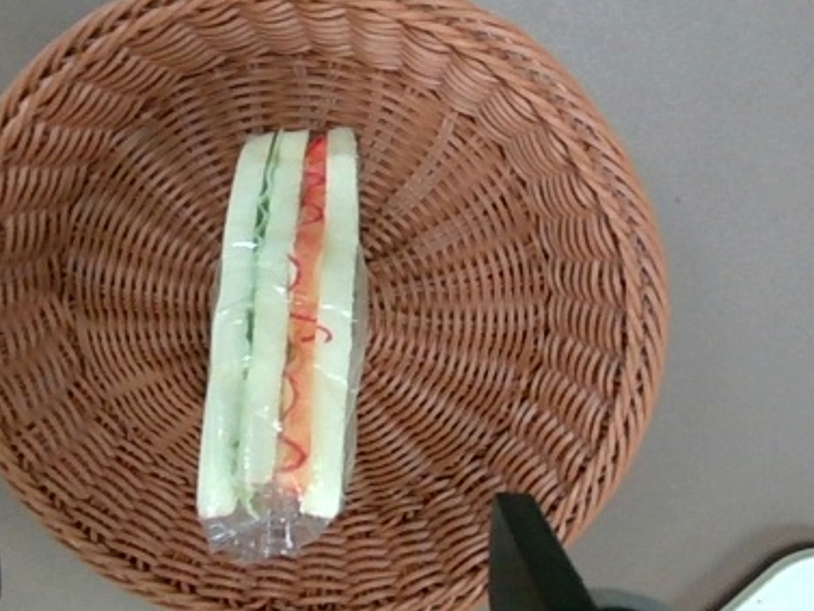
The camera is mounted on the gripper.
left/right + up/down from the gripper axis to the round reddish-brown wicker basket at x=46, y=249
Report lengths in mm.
left by 105 mm / up by 11 mm
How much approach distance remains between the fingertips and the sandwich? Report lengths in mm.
approximately 129 mm
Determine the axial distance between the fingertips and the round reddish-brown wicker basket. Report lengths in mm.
approximately 214 mm
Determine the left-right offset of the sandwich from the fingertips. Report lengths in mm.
right by 4 mm
